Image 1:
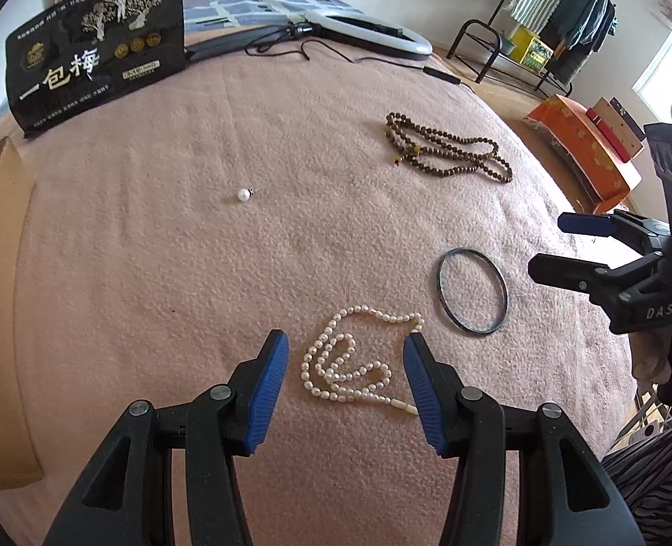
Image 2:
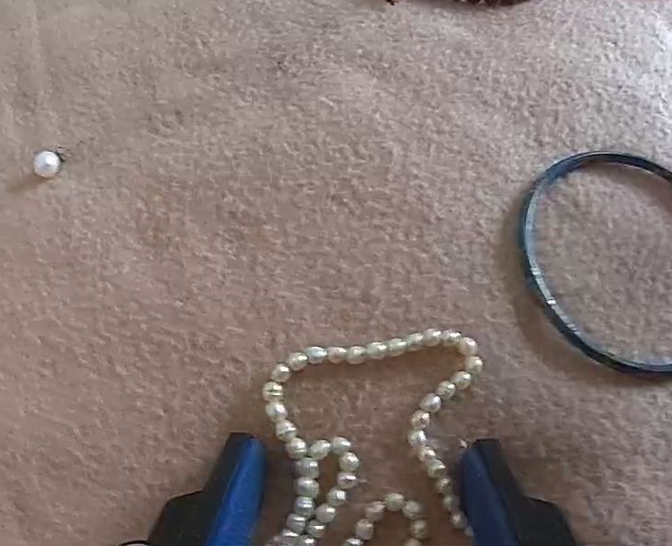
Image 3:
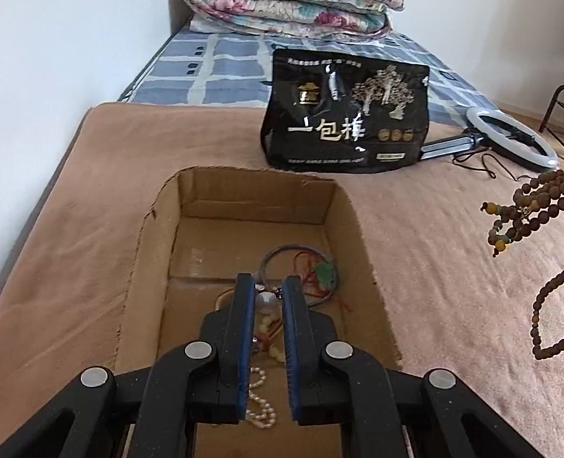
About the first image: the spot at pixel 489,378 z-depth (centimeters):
16.4
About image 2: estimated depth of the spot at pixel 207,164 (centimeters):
15.6
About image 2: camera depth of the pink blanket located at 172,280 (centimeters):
13.9
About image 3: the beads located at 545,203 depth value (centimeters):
12.6
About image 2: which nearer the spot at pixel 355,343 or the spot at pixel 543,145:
spot at pixel 355,343
